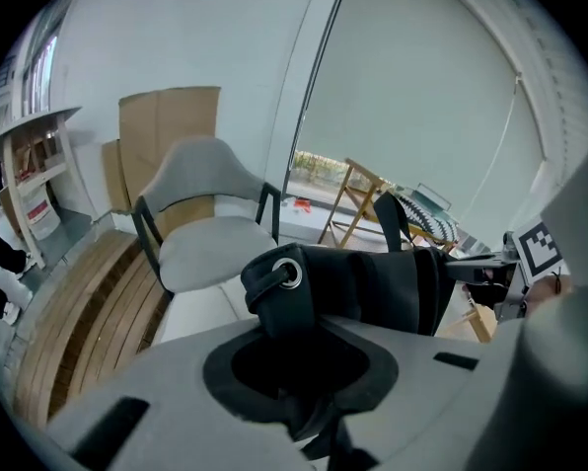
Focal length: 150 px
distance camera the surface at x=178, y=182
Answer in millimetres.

516 millimetres

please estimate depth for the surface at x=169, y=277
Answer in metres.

0.376 metres

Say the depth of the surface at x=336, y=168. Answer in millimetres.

1025 millimetres

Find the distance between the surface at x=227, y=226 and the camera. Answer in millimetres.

632 millimetres

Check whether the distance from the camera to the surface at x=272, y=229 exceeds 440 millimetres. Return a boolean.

true

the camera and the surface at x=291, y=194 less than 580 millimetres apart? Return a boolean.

false

